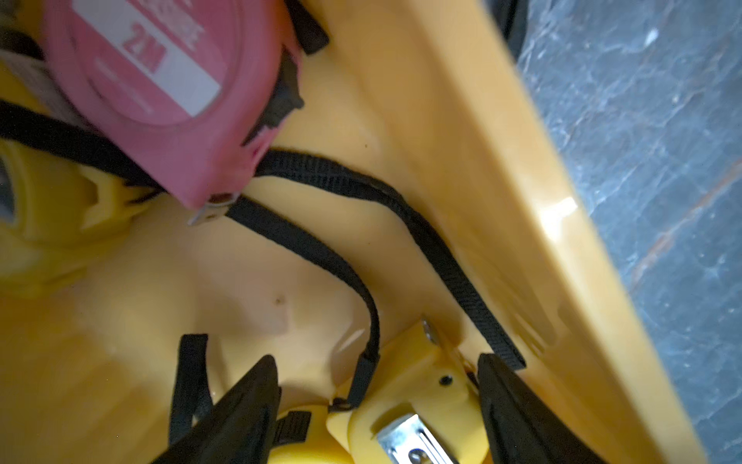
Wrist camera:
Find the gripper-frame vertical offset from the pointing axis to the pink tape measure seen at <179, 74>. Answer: Up by 9.0 centimetres.
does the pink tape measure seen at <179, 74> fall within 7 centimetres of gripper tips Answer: No.
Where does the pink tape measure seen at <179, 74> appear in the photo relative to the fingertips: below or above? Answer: Above.
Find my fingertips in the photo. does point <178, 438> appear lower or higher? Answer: Lower.
